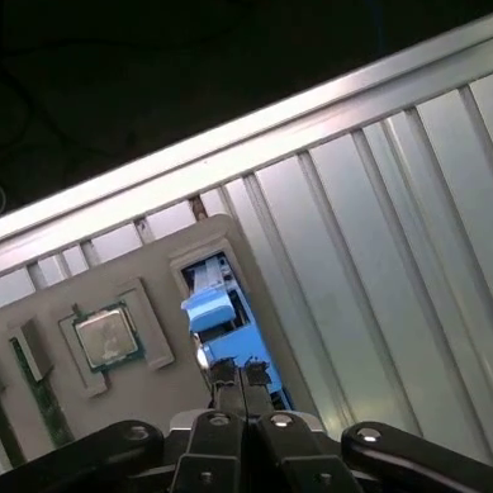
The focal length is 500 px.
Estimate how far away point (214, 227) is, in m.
0.332
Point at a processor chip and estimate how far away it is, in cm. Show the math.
Position in the image: (105, 333)
Endpoints: (97, 312), (117, 362)
Size in pixels = √((117 − 97)² + (362 − 312)²) = 54 px
Real size ≈ 3.5 cm
Distance = focal length × real size / size in pixels = 500 × 3.5 / 54 = 32.4 cm
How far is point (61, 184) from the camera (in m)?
1.166
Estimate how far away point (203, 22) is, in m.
1.165
